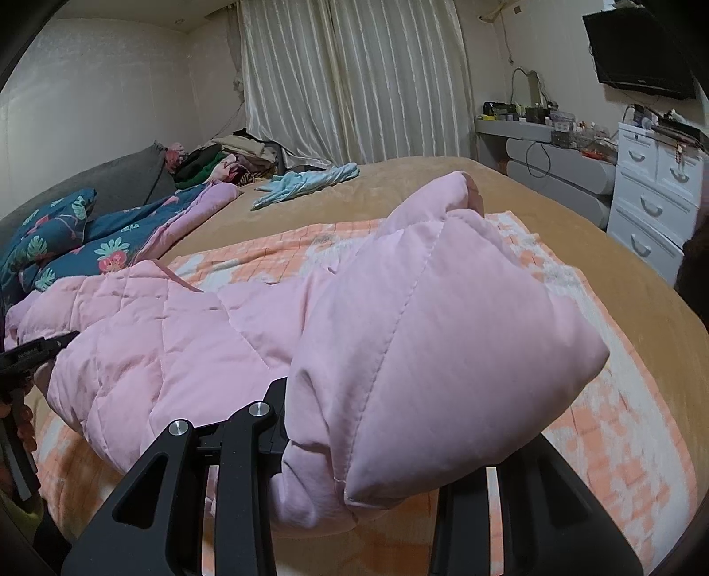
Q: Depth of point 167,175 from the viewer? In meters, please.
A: 1.669 m
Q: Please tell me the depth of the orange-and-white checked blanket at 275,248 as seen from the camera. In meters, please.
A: 0.631 m
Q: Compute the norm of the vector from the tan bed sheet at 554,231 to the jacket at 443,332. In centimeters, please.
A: 63.6 cm
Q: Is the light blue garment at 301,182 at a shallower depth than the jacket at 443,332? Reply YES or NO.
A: NO
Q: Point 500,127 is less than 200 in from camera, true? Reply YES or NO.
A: YES
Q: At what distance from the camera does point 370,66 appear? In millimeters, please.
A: 1925 mm
